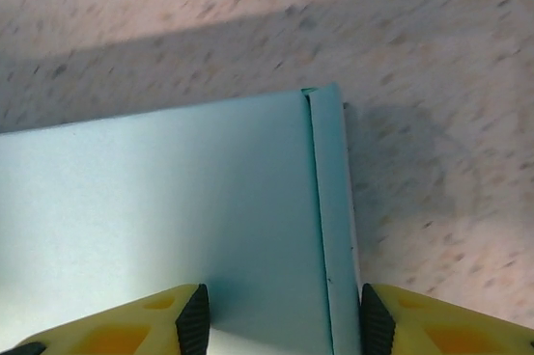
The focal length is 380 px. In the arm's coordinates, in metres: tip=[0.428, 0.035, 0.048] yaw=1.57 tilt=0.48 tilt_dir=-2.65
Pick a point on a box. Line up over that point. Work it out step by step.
Box: at (162, 198)
Where the gripper would land: (284, 303)
Offset right in the picture ≈ -0.032 m
Offset up in the picture ≈ 0.025 m
Picture right, in the arm's axes = (cos(yaw), sin(yaw)) = (cos(1.57), sin(1.57)) = (0.001, 1.000)
Picture up, in the arm's axes = (-sin(yaw), cos(yaw)) = (-1.000, 0.001)
Move = offset right * picture right + offset up * picture up = -0.032 * (0.001, 1.000) + 0.025 * (-1.000, 0.001) = (-0.025, -0.032) m
New position = tip + move = (0.428, 0.035) + (-0.025, -0.032) = (0.403, 0.003) m
Length of the move = sqrt((-0.025)^2 + (-0.032)^2) = 0.041 m
Lined up before moving (within 0.02 m)? 0.041 >= 0.02, so no
